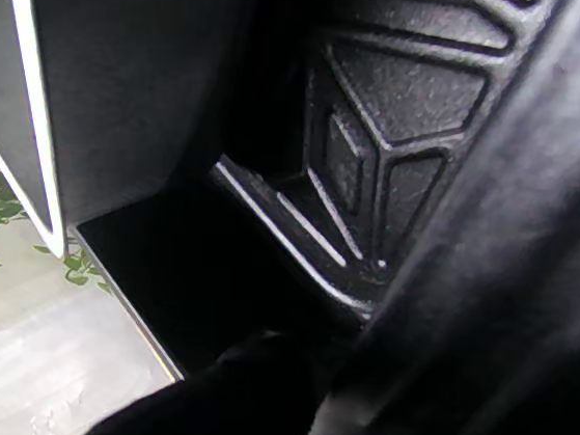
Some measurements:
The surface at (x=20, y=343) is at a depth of 77.4 centimeters.
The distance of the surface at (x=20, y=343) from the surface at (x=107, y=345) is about 12.1 centimeters.
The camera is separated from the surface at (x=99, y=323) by 80.7 centimeters.
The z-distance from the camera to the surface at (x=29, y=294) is 82.6 centimeters.
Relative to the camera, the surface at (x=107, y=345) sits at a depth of 78.7 centimeters.
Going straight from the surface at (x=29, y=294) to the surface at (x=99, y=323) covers 11.8 centimeters.
